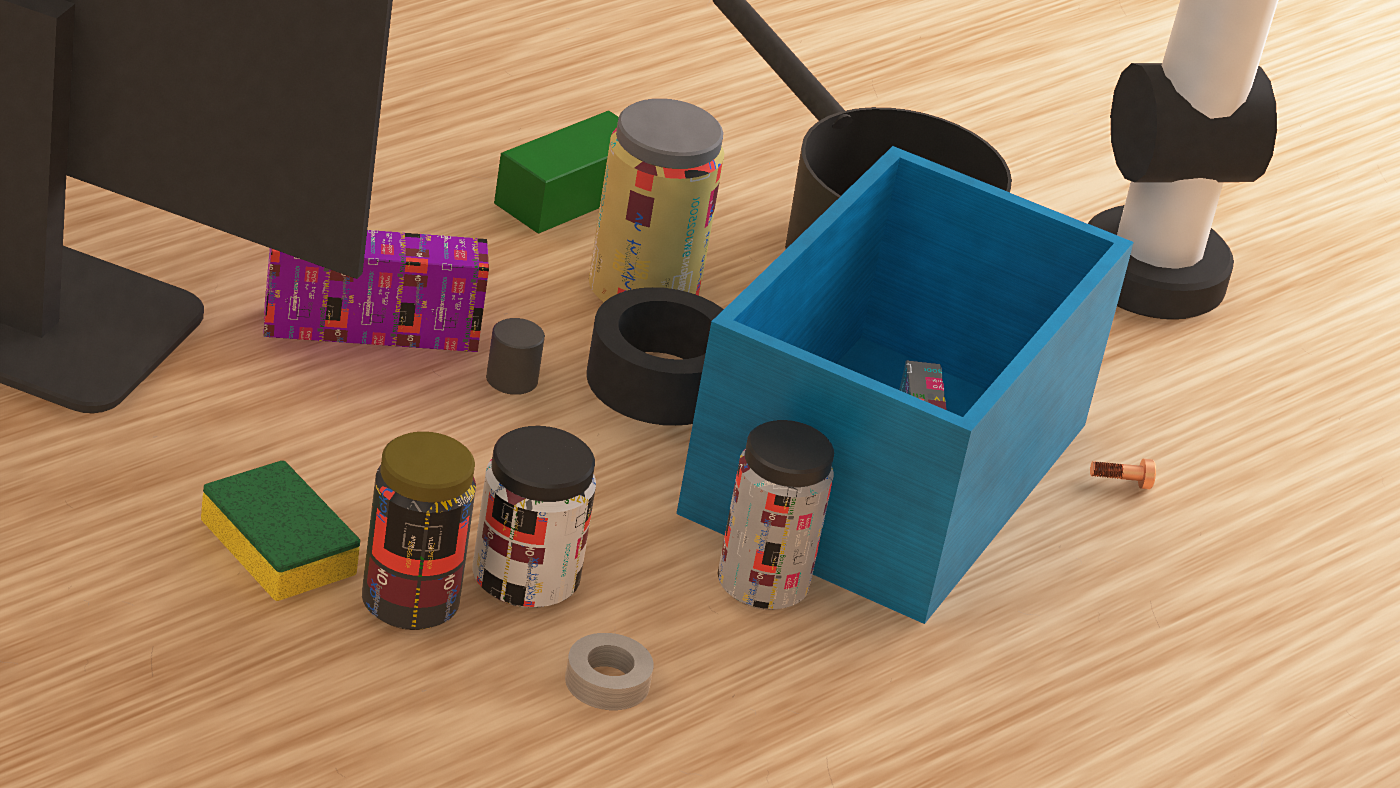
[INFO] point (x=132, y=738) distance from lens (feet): 7
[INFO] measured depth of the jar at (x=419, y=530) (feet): 8
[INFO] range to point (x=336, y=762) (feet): 7
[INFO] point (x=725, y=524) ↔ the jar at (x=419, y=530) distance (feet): 1
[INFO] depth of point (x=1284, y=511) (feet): 9
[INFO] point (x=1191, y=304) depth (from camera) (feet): 9
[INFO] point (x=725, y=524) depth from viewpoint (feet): 8
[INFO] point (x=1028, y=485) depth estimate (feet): 8
